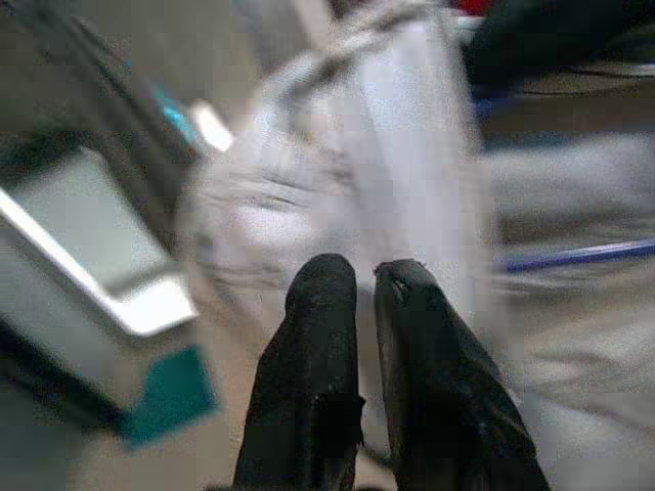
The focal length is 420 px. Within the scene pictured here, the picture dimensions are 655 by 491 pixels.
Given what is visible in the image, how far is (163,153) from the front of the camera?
36.48 inches

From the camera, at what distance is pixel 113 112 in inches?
35.54

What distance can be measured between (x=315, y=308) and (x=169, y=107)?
100.2 centimetres

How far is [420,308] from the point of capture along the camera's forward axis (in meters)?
0.07

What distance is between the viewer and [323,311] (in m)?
0.07

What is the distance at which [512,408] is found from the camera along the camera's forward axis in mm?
64

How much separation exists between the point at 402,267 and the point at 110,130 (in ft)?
3.30

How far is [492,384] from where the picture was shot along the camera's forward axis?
6.4 cm

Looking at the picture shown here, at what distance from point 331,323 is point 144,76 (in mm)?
1050

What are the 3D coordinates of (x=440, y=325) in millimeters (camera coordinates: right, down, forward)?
(19, 13, 71)

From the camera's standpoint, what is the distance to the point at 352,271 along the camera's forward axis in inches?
3.65

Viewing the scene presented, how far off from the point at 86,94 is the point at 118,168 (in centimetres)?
16.8

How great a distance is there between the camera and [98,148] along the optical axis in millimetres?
922

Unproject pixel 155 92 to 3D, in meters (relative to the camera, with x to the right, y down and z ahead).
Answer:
(-0.401, -0.351, 0.926)

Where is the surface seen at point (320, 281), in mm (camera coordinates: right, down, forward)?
(-2, 7, 80)

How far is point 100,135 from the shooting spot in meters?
0.92
